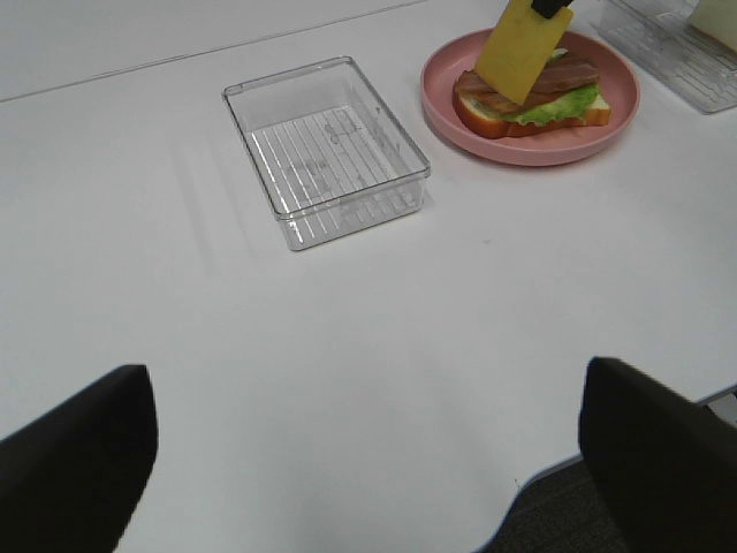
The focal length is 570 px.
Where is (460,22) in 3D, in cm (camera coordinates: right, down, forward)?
(11.4, -27.9, 69.6)

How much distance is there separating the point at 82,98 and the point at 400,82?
34.7cm

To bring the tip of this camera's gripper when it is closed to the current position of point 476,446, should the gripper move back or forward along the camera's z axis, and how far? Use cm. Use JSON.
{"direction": "forward", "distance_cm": 23.7}

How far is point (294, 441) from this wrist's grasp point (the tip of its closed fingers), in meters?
0.264

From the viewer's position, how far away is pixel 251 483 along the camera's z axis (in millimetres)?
349

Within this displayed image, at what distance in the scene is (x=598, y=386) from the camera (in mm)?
113

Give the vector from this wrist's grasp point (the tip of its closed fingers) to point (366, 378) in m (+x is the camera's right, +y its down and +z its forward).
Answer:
(0.000, 0.056, 0.270)

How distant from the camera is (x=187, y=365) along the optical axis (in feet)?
1.327

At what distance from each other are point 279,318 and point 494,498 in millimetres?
192

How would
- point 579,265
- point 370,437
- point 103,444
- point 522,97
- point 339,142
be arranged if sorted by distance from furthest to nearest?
point 339,142, point 522,97, point 579,265, point 370,437, point 103,444

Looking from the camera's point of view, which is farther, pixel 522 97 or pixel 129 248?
pixel 522 97

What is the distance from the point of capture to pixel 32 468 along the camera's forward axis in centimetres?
7.9

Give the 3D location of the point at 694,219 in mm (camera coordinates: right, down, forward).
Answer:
(272, -26, 474)

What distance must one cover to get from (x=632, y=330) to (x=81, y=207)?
468 millimetres

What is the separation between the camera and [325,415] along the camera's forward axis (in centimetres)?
37.5

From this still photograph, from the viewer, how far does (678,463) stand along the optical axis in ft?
0.291

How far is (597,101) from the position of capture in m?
0.540

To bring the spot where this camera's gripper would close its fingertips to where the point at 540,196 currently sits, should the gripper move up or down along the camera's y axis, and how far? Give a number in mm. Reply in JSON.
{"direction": "up", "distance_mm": 80}

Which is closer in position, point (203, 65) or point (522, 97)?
point (522, 97)

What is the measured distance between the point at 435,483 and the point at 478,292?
149 mm

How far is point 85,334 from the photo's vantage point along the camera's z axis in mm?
425

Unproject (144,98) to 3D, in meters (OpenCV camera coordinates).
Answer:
(-0.241, -0.166, 0.622)

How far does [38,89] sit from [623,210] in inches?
24.49

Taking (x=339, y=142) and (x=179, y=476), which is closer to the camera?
(x=179, y=476)

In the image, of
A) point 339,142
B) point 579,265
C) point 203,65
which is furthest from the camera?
point 203,65

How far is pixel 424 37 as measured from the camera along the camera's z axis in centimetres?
67.9

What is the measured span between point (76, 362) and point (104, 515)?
1.157 feet
